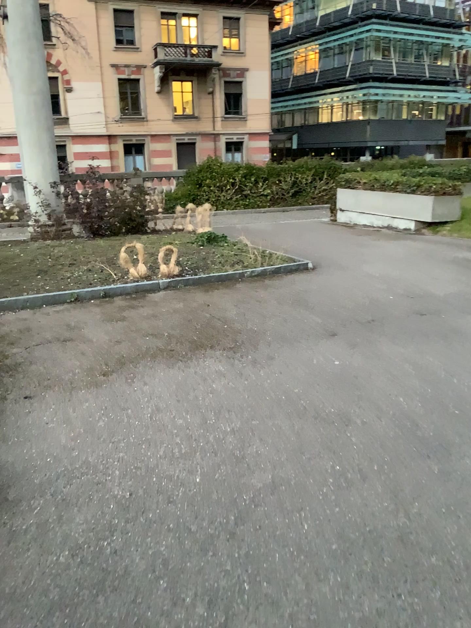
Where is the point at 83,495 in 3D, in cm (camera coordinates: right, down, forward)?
(-65, 81, 223)

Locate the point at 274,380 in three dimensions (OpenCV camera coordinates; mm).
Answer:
(250, 454, 3229)

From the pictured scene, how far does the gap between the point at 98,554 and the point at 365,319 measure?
9.36 feet

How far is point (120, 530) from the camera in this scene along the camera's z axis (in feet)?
6.66

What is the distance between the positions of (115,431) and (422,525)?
154 cm

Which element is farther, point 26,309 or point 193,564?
point 26,309

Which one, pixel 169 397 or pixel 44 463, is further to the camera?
pixel 169 397

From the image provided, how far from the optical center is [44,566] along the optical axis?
1.87 meters

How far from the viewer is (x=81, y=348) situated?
3.83 m

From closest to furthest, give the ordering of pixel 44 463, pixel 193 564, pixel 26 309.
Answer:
pixel 193 564 < pixel 44 463 < pixel 26 309

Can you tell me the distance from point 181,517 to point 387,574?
2.63ft

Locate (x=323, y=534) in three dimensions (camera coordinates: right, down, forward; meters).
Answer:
(0.34, 0.86, 1.96)

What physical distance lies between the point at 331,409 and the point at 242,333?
129 centimetres

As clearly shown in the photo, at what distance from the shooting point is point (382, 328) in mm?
3953

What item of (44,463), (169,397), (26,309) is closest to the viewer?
(44,463)

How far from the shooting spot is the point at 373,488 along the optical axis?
221 centimetres

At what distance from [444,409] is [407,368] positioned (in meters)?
0.54

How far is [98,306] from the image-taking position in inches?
188

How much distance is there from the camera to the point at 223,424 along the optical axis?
108 inches

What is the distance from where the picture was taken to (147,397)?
3.08 metres

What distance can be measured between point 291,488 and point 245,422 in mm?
593

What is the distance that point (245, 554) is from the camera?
74.3 inches

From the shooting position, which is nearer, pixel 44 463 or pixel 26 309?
pixel 44 463
